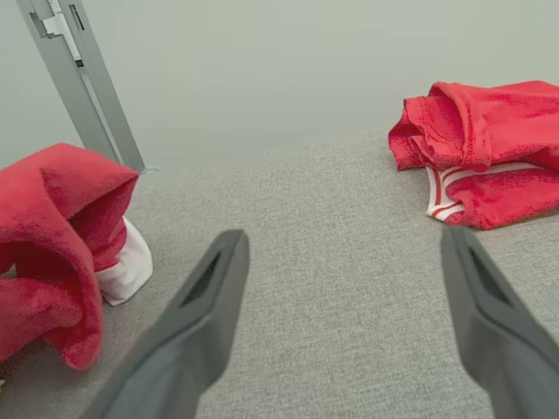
Question: From the camera, how far is the surface at (x=190, y=199)? I need it in centimetres. Round it. Digits only.
Answer: 41

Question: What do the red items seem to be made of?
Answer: They seem to be made of soft fabric.

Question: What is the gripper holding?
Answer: The gripper isn't holding anything.

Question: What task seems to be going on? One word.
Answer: Folding

Question: Give the 3D distance separating the folded red garment located at (x=550, y=149) and the surface at (x=399, y=362). I need it in centimetres. Round it. Digits only.
Answer: 18

Question: Which of the folded red garment located at (x=550, y=149) and the surface at (x=399, y=362) is at the front, depth-wise?
Answer: surface at (x=399, y=362)

